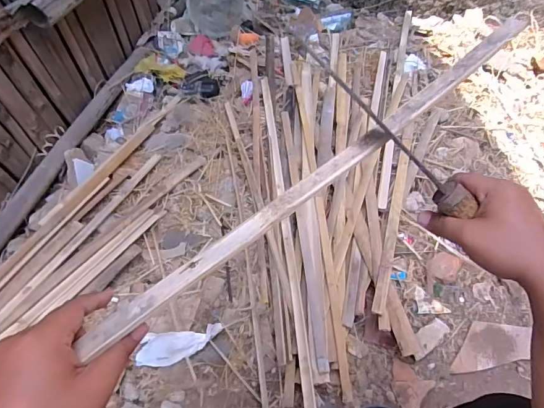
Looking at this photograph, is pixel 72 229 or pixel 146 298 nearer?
pixel 146 298

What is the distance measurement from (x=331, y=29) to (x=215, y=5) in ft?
1.323

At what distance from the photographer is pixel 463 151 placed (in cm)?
98.5

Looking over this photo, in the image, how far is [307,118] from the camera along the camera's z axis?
103.3 cm

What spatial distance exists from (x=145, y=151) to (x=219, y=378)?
58.9 centimetres

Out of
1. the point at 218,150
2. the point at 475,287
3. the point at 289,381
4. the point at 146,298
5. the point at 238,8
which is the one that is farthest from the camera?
the point at 238,8

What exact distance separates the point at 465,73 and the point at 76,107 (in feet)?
3.216

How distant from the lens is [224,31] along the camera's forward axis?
1.319 m

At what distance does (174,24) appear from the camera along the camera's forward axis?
1.295 metres

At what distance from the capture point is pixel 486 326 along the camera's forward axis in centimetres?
76.6

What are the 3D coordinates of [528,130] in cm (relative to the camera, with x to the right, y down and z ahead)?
(70.6, -20.3, 101.8)

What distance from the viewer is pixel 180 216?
3.046 ft

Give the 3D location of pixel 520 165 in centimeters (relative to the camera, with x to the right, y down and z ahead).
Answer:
(63.8, -9.8, 95.4)

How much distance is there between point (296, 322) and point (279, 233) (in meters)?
0.200

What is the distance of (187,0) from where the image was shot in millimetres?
1271

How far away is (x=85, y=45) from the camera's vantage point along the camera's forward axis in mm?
1057

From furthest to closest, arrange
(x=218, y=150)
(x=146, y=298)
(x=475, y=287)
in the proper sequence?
(x=218, y=150)
(x=475, y=287)
(x=146, y=298)

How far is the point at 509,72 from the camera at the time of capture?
1.146m

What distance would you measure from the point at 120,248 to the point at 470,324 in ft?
2.439

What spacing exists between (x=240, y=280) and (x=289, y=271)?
11.1cm

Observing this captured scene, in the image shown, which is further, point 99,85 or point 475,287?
point 99,85

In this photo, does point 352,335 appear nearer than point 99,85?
Yes

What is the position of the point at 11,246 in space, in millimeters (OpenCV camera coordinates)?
(-534, 86, 846)
